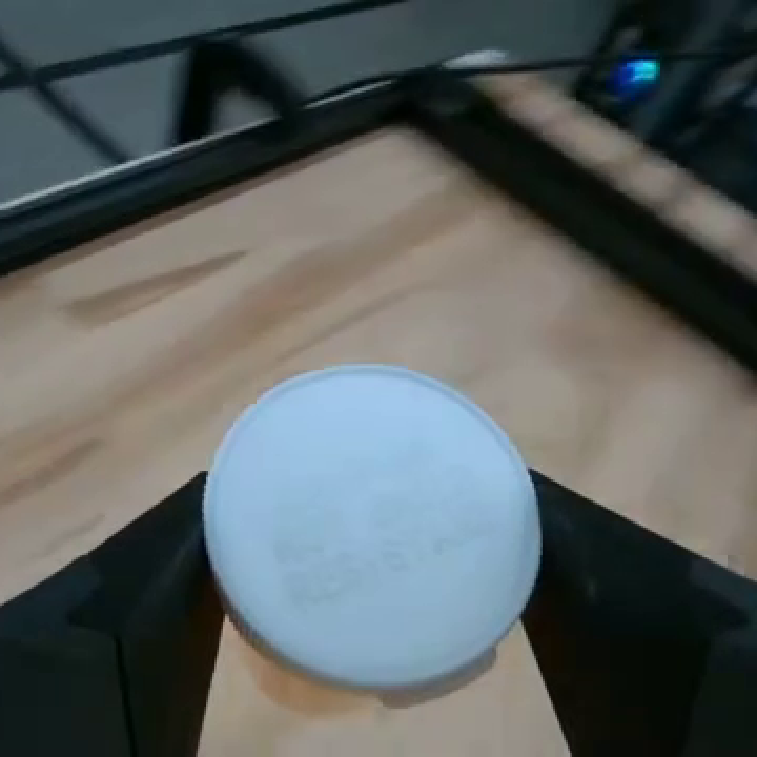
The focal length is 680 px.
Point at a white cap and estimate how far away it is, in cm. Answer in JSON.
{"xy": [375, 522], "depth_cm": 8.5}
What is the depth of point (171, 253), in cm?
35.3
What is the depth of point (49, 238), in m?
0.326
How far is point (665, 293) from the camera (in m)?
0.433
